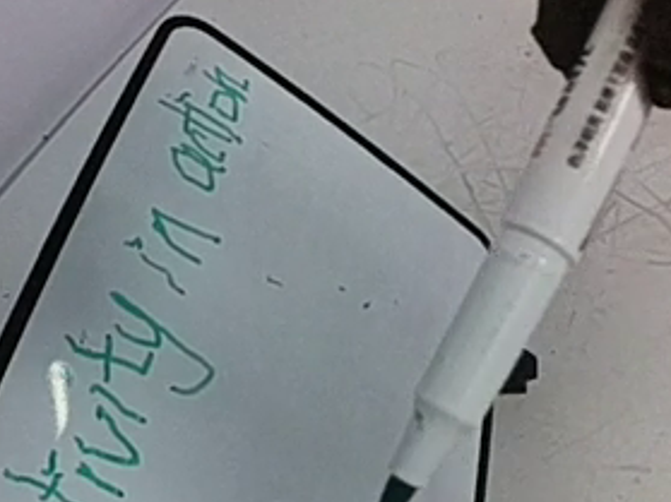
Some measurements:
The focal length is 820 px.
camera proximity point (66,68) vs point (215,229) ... Point (215,229).
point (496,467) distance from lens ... 374 millimetres.
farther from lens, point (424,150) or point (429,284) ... Point (424,150).
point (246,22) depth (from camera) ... 752 millimetres.
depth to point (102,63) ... 804 millimetres.
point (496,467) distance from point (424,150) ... 243 millimetres.
